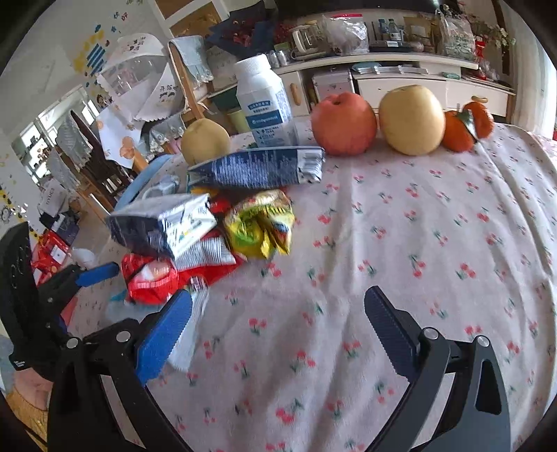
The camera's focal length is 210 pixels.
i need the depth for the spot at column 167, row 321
3.1 inches
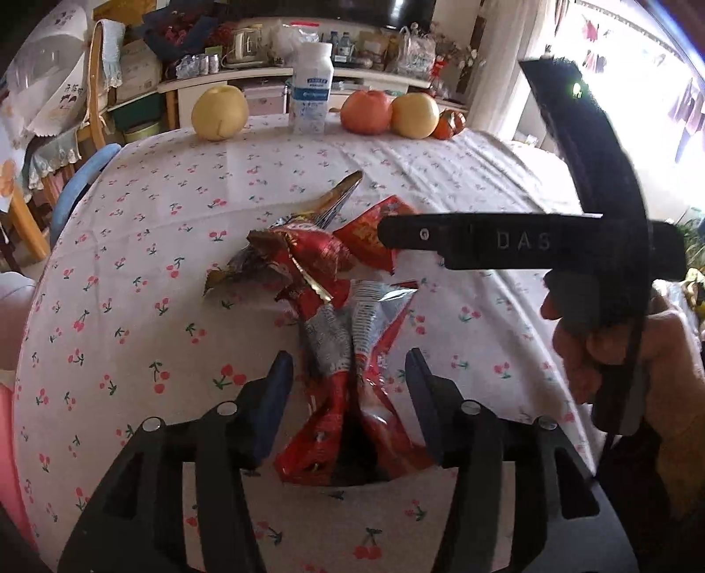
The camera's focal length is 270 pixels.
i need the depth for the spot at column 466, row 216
3.8 inches
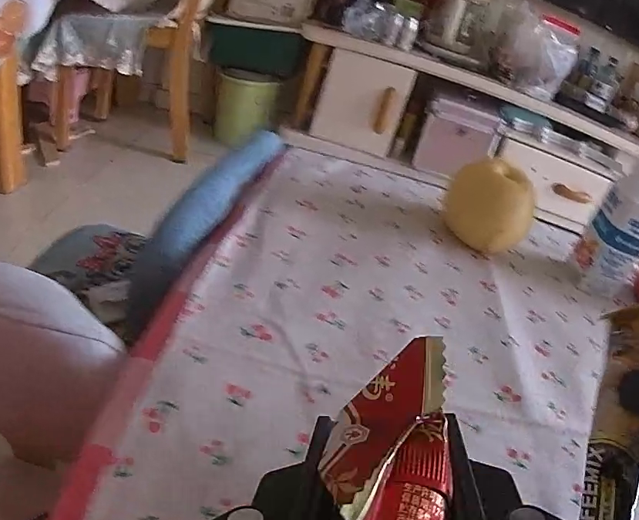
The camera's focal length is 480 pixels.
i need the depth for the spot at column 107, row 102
60.4 inches
